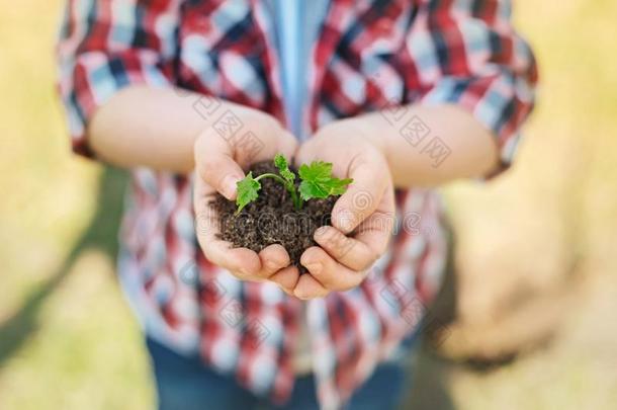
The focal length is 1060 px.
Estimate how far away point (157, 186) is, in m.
0.790
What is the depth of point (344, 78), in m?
0.736
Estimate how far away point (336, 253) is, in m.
0.634
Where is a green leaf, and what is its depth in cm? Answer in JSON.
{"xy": [321, 181], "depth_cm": 65.1}
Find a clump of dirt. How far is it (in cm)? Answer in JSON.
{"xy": [273, 218], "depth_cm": 67.8}
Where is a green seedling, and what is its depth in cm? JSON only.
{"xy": [286, 178], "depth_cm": 67.5}
